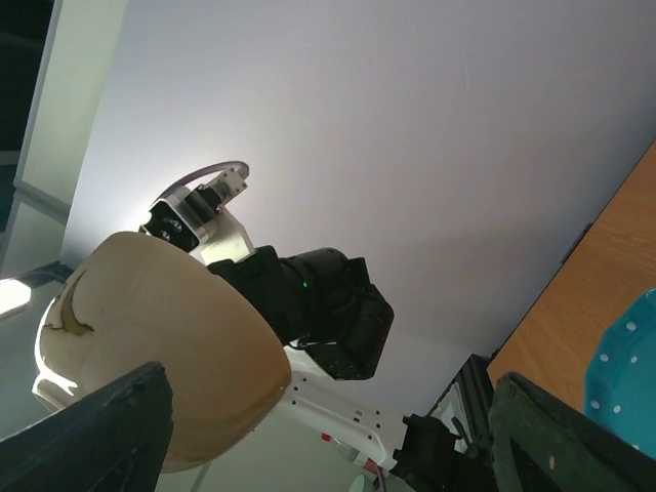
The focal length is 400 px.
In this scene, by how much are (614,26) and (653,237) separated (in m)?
0.364

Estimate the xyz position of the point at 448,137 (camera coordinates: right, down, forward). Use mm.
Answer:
(217, -191, 719)

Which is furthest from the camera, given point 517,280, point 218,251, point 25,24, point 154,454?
point 25,24

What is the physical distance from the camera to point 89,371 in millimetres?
148

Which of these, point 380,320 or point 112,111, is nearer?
point 380,320

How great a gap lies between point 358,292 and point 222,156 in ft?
1.727

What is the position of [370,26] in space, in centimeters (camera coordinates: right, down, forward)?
(7.4, -37.8, 69.0)

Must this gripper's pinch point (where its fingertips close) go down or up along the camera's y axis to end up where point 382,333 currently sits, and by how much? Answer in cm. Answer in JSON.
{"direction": "down", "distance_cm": 5.0}

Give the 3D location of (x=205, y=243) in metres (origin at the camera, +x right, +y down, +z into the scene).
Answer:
(-0.089, 0.000, 0.293)

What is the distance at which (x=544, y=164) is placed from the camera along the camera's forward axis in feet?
2.303

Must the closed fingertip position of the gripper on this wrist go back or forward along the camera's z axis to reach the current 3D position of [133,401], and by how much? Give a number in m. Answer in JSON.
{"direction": "back", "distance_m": 0.021}

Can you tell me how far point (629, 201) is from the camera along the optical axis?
58.1 cm

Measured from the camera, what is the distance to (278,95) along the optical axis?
739mm

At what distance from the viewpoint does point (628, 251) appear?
53.0 centimetres

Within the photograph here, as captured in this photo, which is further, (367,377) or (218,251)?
(367,377)

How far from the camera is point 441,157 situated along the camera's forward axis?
28.73 inches

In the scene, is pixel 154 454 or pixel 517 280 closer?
pixel 154 454

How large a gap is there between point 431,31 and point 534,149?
0.271m

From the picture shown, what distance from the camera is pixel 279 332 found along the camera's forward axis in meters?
0.255

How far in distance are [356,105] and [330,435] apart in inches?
21.35

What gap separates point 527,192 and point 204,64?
0.636m

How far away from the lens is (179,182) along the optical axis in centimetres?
27.6

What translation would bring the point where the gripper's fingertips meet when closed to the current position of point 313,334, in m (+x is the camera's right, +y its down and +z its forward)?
(-0.014, 0.046, 0.255)

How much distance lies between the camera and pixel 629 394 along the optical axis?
35.5cm

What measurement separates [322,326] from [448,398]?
58.9 cm

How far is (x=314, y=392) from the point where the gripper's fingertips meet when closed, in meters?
0.472

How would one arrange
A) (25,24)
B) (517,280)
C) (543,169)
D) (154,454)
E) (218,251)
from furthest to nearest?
(25,24)
(517,280)
(543,169)
(218,251)
(154,454)
